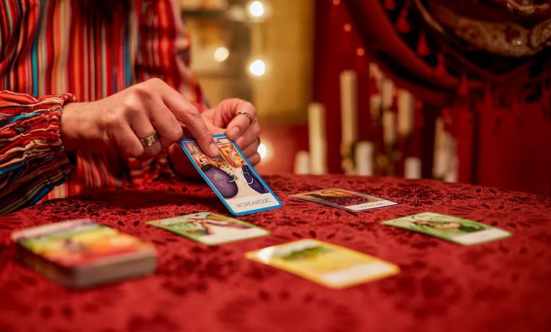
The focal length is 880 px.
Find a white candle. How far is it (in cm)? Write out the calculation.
Position in the image: (348, 108)
Endpoints: (347, 151), (349, 70)
Apparent span = sqrt((349 - 347)**2 + (151 - 70)**2) = 81 px
True span ~ 15.1 cm
Distance = focal length * true span / apparent span = 880 * 15.1 / 81 = 164.0 cm
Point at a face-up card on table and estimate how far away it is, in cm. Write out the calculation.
Position in the image: (325, 263)
Endpoints: (246, 253), (396, 273)
Apparent span = sqrt((396 - 246)**2 + (273 - 253)**2) = 151 px
True span ~ 10.8 cm
Distance = focal length * true span / apparent span = 880 * 10.8 / 151 = 62.9 cm
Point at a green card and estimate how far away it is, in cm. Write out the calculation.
Position in the image: (449, 229)
Endpoints: (384, 221), (512, 235)
Apparent span = sqrt((512 - 384)**2 + (235 - 221)**2) = 129 px
True span ~ 10.3 cm
Distance = focal length * true span / apparent span = 880 * 10.3 / 129 = 70.3 cm
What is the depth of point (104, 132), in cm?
78.6
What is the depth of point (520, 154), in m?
1.23
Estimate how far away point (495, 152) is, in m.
1.26
